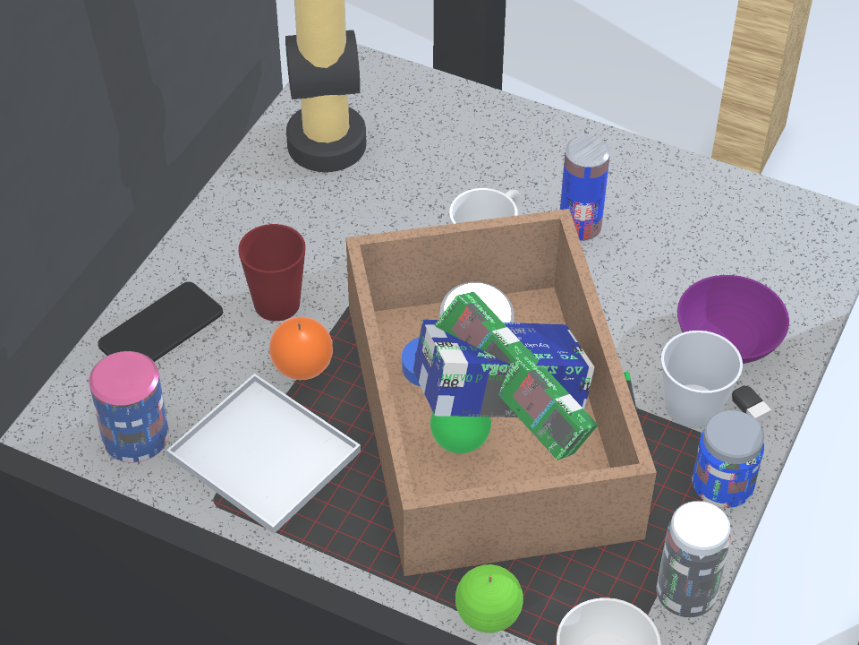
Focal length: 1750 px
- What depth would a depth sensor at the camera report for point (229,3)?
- About 2.29 m
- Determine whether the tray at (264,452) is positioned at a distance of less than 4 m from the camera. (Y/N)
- Y
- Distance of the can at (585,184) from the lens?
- About 2.07 m
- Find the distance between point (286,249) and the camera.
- About 2.05 m
